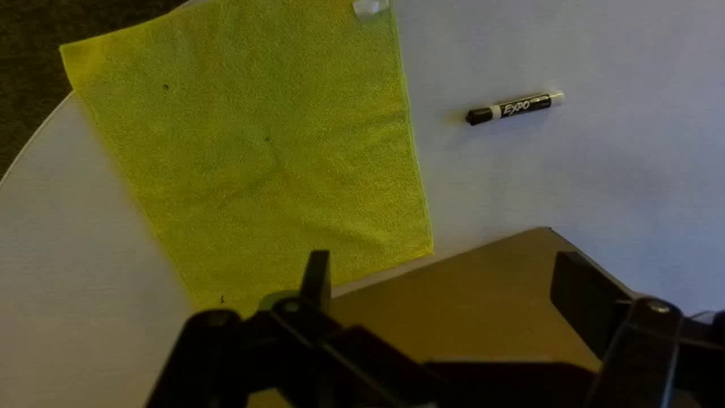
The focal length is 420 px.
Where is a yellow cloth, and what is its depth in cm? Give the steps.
Pixel: (242, 94)
Opposite edges: (131, 187), (406, 100)
Apparent size = √((406 - 131)² + (187 - 100)²) = 288 px
True size ≈ 31.3 cm
Depth = focal length · true size / apparent size = 420 · 31.3 / 288 = 45.6 cm
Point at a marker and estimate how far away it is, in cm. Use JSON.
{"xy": [542, 101], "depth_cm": 49.9}
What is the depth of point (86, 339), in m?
0.515
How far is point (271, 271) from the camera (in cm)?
52.7
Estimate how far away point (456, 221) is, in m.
0.556
